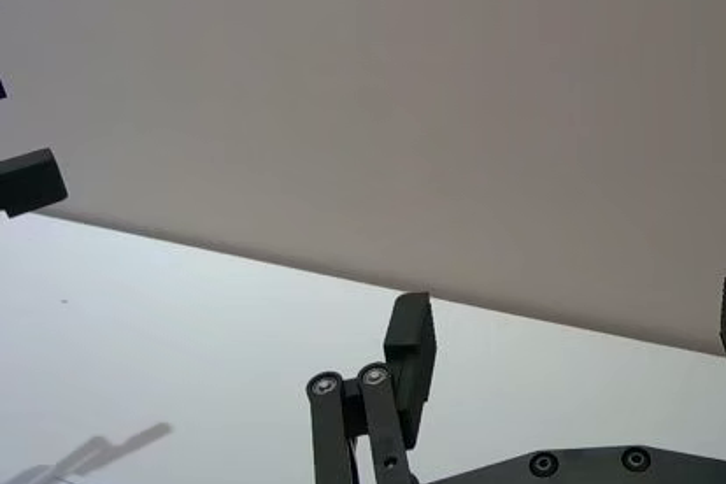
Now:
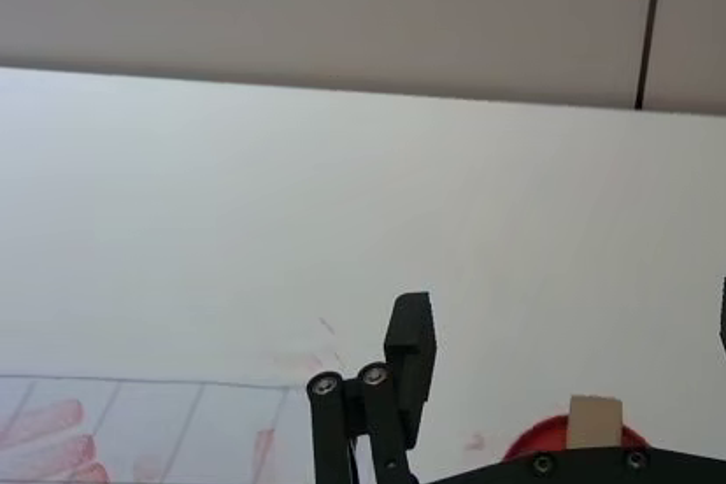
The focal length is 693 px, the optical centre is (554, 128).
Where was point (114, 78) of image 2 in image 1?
[354, 287]
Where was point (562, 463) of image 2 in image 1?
on the gripper
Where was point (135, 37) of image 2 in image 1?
[377, 256]
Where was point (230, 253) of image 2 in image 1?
[430, 461]
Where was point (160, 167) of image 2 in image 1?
hidden
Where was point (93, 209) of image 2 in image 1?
hidden
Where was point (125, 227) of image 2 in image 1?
hidden
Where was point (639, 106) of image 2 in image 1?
out of view
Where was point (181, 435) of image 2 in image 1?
out of view
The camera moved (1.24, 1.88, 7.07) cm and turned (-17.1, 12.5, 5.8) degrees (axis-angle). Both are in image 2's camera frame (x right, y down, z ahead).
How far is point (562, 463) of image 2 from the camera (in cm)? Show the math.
Match in image 1: it moves with the camera, so can't triangulate
Estimated depth ≈ 11.1 cm
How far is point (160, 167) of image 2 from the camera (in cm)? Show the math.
Match in image 1: hidden, so can't triangulate
Estimated depth ≈ 35.7 cm
